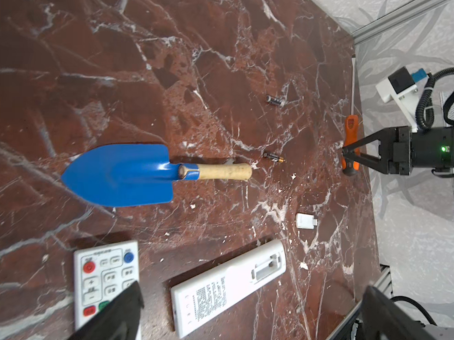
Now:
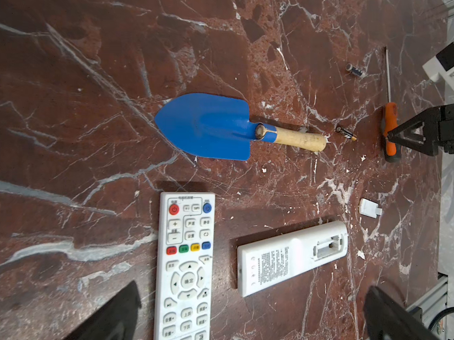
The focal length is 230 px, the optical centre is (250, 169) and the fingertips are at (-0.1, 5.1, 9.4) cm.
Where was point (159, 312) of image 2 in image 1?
out of view
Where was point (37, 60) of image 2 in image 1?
out of view
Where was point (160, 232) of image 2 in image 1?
[75, 294]
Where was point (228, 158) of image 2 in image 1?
[151, 203]
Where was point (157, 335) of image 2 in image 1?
out of view
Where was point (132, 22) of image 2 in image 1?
[26, 86]
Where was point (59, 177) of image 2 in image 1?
out of view
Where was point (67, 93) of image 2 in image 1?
out of view
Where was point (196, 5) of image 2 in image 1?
[101, 62]
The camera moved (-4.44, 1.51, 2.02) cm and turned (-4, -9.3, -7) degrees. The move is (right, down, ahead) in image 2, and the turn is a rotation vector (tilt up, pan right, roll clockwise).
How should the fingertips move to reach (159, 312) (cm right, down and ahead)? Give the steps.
Match in image 1: out of view, so can't triangulate
Estimated depth ≈ 19.3 cm
Right of the camera ≈ -7.6 cm
Down from the camera ≈ 11.2 cm
Offset = (right, down, depth) - fingertips = (-7.6, 11.2, 19.3) - (-0.1, 5.1, 9.4) = (-7.5, 6.1, 9.9) cm
Is that point where the fingertips would close? no
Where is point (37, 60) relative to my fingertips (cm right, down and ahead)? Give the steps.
Match in image 1: out of view, so can't triangulate
Estimated depth ≈ 15.7 cm
Right of the camera ≈ -14.6 cm
Down from the camera ≈ -7.0 cm
Offset = (right, down, depth) - fingertips = (-14.6, -7.0, 15.7) - (-0.1, 5.1, 9.4) = (-14.5, -12.1, 6.3) cm
Is that point where the fingertips would close? no
